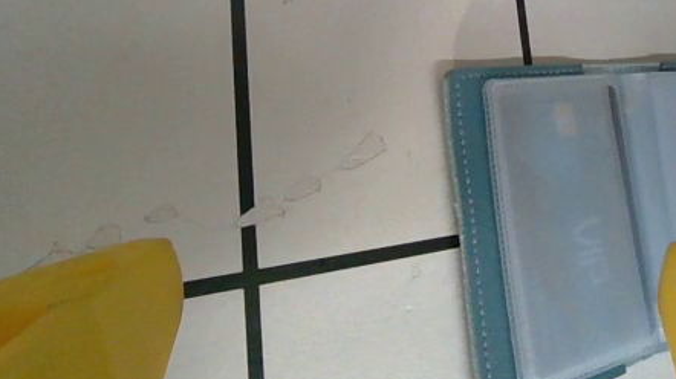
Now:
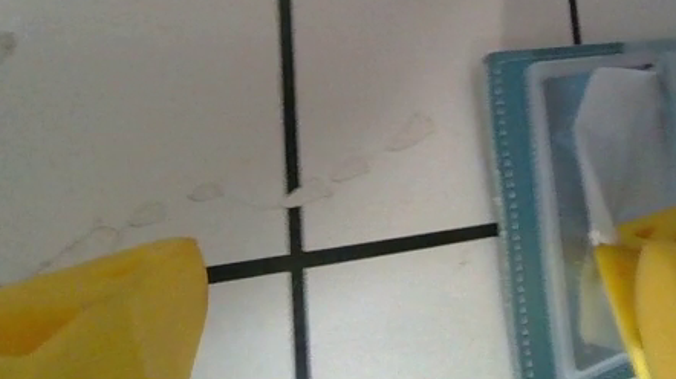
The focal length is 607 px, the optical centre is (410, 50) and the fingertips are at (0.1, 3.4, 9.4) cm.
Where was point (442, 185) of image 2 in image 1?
[395, 201]
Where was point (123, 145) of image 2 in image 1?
[79, 171]
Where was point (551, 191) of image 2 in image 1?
[509, 201]
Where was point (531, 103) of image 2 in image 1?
[489, 116]
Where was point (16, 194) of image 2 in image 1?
out of view
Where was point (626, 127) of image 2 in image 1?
[582, 144]
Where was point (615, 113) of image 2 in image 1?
[572, 129]
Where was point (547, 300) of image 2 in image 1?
[508, 305]
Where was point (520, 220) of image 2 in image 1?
[478, 226]
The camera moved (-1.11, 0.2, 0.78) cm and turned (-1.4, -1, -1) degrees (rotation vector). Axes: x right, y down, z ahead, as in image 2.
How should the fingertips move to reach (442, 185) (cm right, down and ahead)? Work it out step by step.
Match in image 1: (395, 201)
Lens distortion: small
With the camera's turn undone = (395, 201) rotated by (1.4, 1, 1) degrees = (403, 185)
Disparity in x = 403 - 442 = -39 px
Pixels from centre = 403 - 410 = -7 px
Depth = (focal length * move right - pixels from centre * move ahead) / disparity = (607 * (-1.11) - (-7) * 0.78) / (-39) = (-673.77 - (-5.46)) / (-39) = -668.31 / (-39) = 17.1 cm
Right of the camera = (x - centre x) * depth / focal length = (442 - 410) * 17.1 / 607 = 0.9 cm
Down from the camera = (y - centre y) * depth / focal length = (185 - 50) * 17.1 / 607 = 3.8 cm
Offset = (right, down, depth) - fingertips = (0.9, 3.8, 17.1) - (0.1, 3.4, 9.4) = (0.8, 0.4, 7.7) cm
Between the fingers? no
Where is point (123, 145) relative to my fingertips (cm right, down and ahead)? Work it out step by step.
Match in image 1: (79, 171)
Lens distortion: small
With the camera's turn undone = (79, 171) rotated by (1.4, 1, 1) degrees = (92, 149)
Disparity in x = 92 - 123 = -31 px
Pixels from centre = 92 - 410 = -318 px
Depth = (focal length * move right - pixels from centre * move ahead) / disparity = (607 * (-1.11) - (-318) * 0.78) / (-31) = (-673.77 - (-248.04)) / (-31) = -425.73 / (-31) = 13.7 cm
Right of the camera = (x - centre x) * depth / focal length = (123 - 410) * 13.7 / 607 = -6.5 cm
Down from the camera = (y - centre y) * depth / focal length = (145 - 50) * 13.7 / 607 = 2.1 cm
Offset = (right, down, depth) - fingertips = (-6.5, 2.1, 13.7) - (0.1, 3.4, 9.4) = (-6.6, -1.3, 4.3) cm
Between the fingers? no
